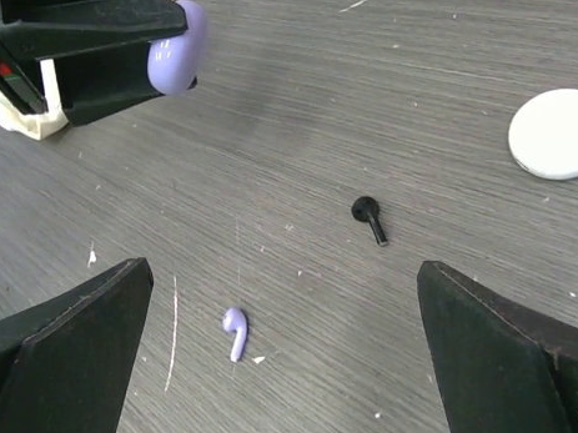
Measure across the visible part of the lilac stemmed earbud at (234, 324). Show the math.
True size ≈ 2.9 cm
Edge pixels: (231, 307), (241, 353)
Size in the image = √((241 − 231)² + (353 − 307)²) = 47 px
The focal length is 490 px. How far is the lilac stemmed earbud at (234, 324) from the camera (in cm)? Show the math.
Depth = focal length × true size / size in the image = 490 × 2.9 / 47 = 30.2 cm
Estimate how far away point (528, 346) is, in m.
0.082
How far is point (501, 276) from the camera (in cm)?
25.0
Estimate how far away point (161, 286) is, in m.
0.357
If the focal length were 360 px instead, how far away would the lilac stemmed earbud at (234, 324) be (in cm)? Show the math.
Depth = focal length × true size / size in the image = 360 × 2.9 / 47 = 22.2 cm
